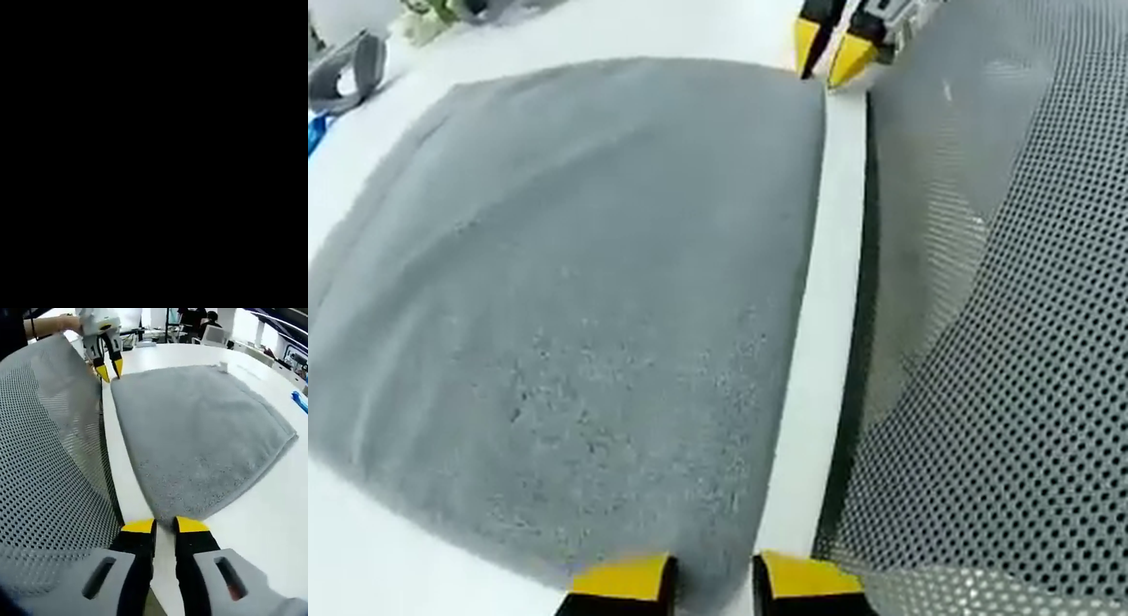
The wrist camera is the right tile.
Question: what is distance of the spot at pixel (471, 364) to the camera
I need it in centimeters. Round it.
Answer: Its depth is about 16 cm.

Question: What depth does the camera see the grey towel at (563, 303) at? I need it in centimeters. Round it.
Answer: Close to 17 cm.

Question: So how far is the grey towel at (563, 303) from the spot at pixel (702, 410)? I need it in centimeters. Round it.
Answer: Just about 8 cm.

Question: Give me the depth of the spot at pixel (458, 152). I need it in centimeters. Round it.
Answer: Its depth is about 25 cm.

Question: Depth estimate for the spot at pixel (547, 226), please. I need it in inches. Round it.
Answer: It's about 8 in away.

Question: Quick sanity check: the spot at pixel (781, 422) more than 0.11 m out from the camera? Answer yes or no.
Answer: yes

